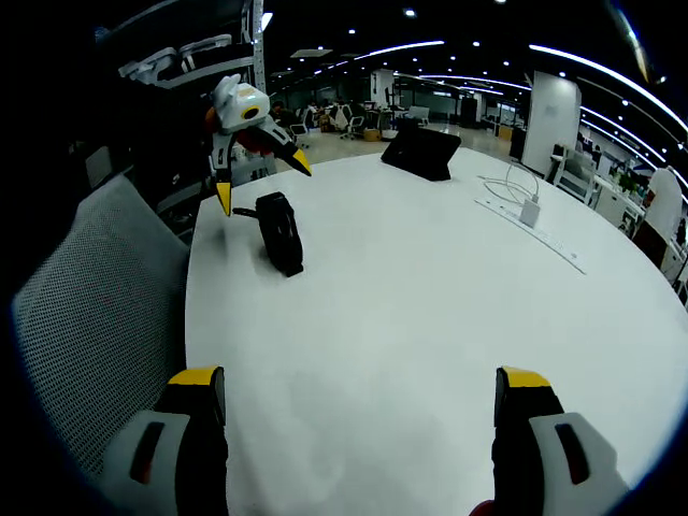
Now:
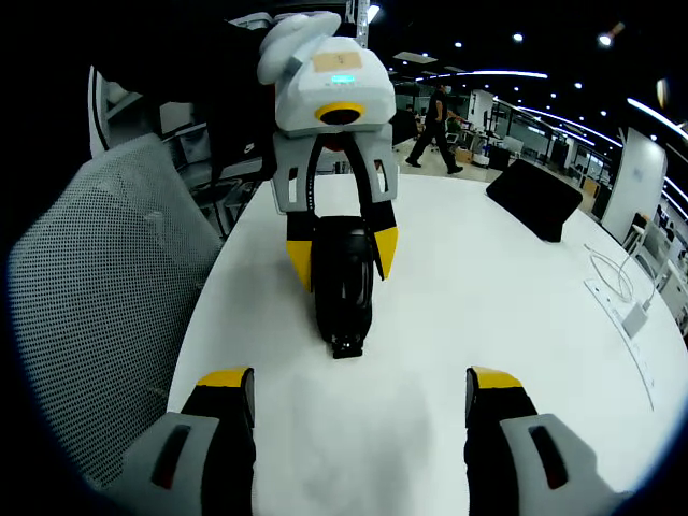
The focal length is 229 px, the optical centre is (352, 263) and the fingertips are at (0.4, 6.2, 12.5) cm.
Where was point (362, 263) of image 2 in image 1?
[286, 213]
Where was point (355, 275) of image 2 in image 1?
[283, 219]
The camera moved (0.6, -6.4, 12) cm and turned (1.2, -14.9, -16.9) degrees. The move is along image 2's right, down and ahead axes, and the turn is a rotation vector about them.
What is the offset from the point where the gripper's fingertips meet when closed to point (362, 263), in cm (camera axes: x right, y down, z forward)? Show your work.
Match in image 1: (286, 213)
Lens distortion: too large to triangulate
Depth ≈ 15.6 cm
Right of the camera = (x - centre x) * depth / focal length = (362 - 352) * 15.6 / 229 = 0.7 cm
Down from the camera = (y - centre y) * depth / focal length = (263 - 263) * 15.6 / 229 = 0.0 cm
Offset = (right, down, depth) - fingertips = (0.7, 0.0, 15.6) - (0.4, 6.2, 12.5) = (0.3, -6.2, 3.1) cm
Between the fingers? no
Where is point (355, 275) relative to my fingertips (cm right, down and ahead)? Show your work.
Match in image 1: (283, 219)
Lens distortion: too large to triangulate
Depth ≈ 15.4 cm
Right of the camera = (x - centre x) * depth / focal length = (355 - 352) * 15.4 / 229 = 0.2 cm
Down from the camera = (y - centre y) * depth / focal length = (275 - 263) * 15.4 / 229 = 0.8 cm
Offset = (right, down, depth) - fingertips = (0.2, 0.8, 15.4) - (0.4, 6.2, 12.5) = (-0.2, -5.4, 2.9) cm
Between the fingers? no
